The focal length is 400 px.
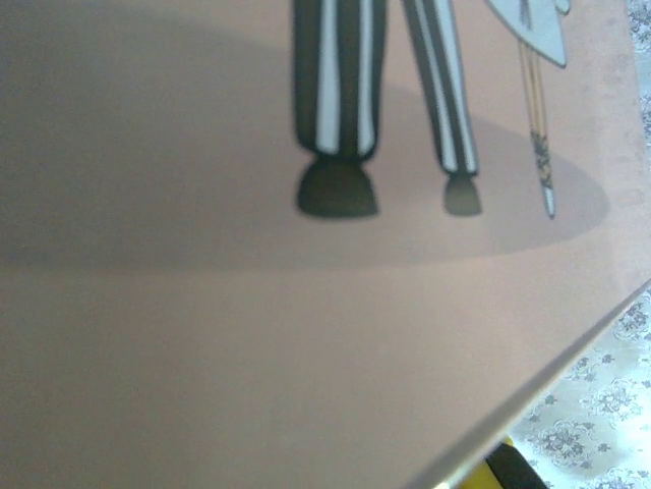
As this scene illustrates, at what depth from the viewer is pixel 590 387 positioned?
50.7 cm

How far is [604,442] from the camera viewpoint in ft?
1.67

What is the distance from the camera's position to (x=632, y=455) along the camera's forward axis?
0.50 metres

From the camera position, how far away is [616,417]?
503mm

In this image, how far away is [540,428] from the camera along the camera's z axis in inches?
20.47

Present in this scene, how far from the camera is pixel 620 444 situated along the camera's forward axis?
504 mm

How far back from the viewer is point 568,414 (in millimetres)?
513
